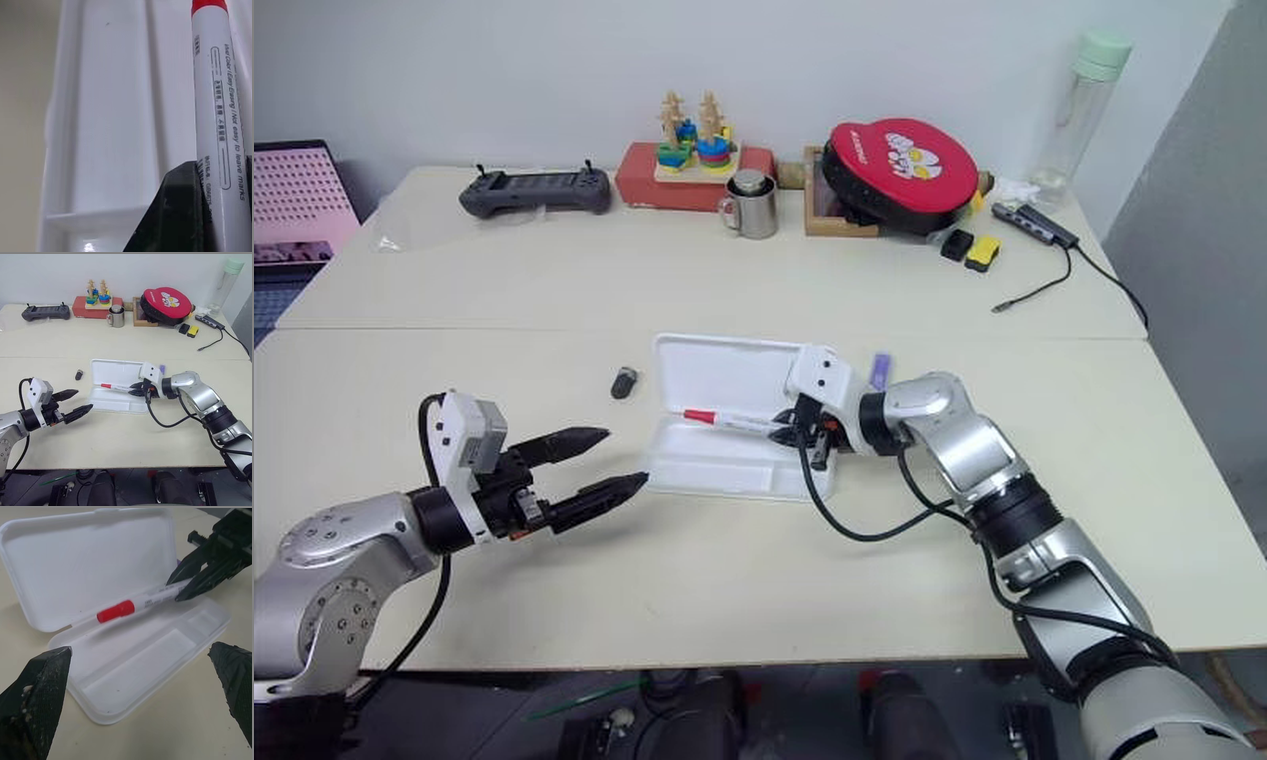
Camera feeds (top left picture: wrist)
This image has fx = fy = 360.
**Along the viewing direction, how far away is the red marker at (216,143)? No need to be exact.**
90 mm

**Along the viewing direction, how far away is the point at (128,54)? No need to be exact.**
172 mm

**Along the viewing direction, how far away is the point at (166,40)? No need to be exact.**
173 mm

**Along the viewing direction, how far away is the point at (163,186)? No need to be exact.**
77 mm

**Along the viewing direction, how far away is the point at (85,172)? No need to be exact.**
143 mm

**Along the viewing direction, how far away is the point at (69,22)? No need to be exact.**
184 mm

**From where this photo was taken, how far away is the point at (86,27)? No need to be exact.**
183 mm

**How far away does the point at (105,114) sit from the point where this was shot? No need to be exact.**
156 mm

